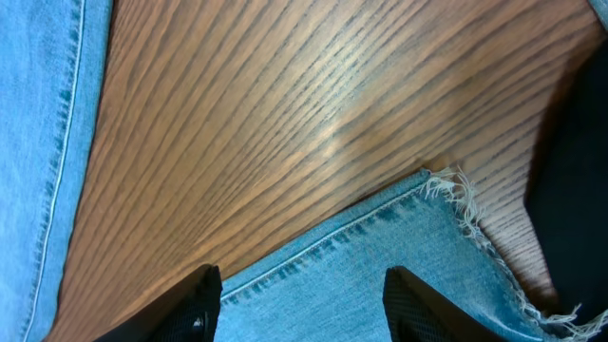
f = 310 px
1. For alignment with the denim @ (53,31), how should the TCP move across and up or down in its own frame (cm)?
left: 17.8 centimetres, up: 7.0 centimetres
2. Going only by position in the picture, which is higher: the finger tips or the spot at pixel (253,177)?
the spot at pixel (253,177)
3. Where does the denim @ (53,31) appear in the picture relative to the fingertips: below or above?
above
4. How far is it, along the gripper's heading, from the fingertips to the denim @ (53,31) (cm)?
16.6 centimetres
